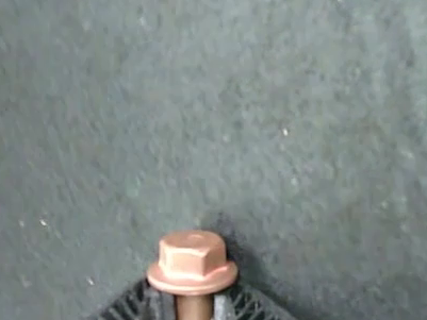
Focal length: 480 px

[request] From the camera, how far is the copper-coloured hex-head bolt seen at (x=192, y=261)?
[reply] 10.9 cm
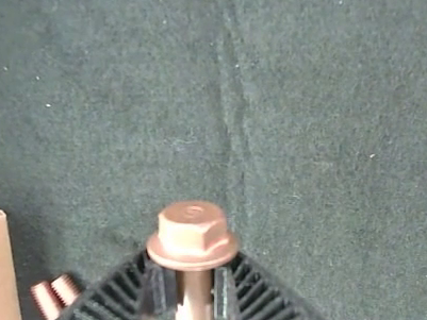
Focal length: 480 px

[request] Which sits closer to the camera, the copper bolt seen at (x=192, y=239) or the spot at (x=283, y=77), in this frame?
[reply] The copper bolt seen at (x=192, y=239)
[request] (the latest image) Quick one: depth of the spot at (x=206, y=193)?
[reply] 22.1 cm
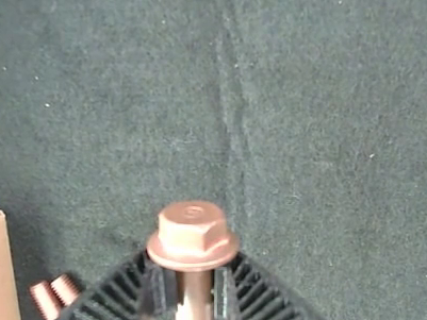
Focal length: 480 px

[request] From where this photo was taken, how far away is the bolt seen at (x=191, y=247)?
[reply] 11.5 cm
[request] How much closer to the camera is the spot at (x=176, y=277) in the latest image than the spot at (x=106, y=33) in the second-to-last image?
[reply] 11.1 cm
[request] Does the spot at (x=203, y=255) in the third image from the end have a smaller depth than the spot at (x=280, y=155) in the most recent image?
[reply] Yep
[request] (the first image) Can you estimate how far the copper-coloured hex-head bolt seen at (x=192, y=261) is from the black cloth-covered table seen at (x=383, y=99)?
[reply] 5.4 cm
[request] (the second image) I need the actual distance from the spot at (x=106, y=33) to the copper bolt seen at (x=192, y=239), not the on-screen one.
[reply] 14.5 cm
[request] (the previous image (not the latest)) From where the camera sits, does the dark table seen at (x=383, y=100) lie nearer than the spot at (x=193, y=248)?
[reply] Nope
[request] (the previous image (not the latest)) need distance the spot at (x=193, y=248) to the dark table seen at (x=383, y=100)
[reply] 11.3 cm
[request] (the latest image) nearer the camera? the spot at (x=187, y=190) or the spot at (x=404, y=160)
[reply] The spot at (x=404, y=160)
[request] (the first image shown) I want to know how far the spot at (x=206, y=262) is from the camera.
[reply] 11.0 cm
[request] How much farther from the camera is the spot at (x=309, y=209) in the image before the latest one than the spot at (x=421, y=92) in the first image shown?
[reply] 11.8 cm
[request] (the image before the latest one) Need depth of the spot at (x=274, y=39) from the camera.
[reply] 20.2 cm
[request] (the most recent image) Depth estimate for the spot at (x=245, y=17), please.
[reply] 20.6 cm
